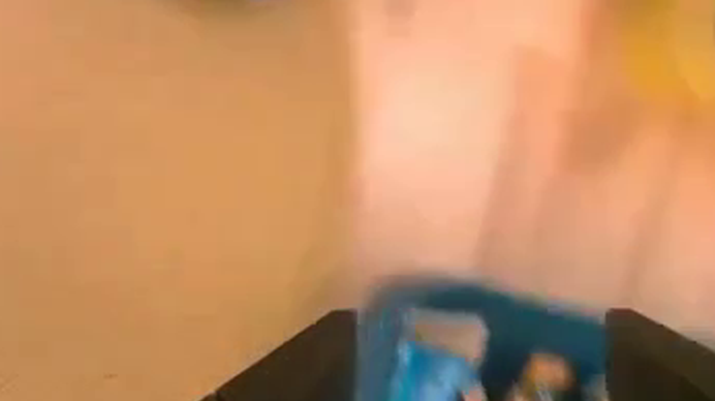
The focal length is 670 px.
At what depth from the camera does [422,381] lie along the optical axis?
0.226 m

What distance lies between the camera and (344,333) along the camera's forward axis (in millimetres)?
97

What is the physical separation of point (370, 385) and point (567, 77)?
0.141 meters

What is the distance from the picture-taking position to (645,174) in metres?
0.267

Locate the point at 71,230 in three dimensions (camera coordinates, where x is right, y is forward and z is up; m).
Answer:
(-0.091, 0.223, -0.010)

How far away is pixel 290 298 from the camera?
0.782 feet

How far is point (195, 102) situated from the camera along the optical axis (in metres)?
0.230

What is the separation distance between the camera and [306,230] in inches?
9.42

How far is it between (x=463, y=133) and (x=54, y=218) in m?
0.143

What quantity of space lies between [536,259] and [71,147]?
0.558 feet

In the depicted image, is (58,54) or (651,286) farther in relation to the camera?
(651,286)

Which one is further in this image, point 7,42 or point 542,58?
point 542,58

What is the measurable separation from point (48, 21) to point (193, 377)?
0.406ft

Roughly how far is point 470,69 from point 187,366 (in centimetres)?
14.8

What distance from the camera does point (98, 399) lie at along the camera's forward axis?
0.225 m

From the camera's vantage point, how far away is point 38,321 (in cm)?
22.1

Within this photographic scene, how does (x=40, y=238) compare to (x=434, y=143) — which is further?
(x=434, y=143)

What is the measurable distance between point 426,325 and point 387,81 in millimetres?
89

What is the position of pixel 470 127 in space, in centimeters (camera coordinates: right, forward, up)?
(4.3, 25.2, 2.8)

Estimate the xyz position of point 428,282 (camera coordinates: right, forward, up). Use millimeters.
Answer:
(27, 250, -31)

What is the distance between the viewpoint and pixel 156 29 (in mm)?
227
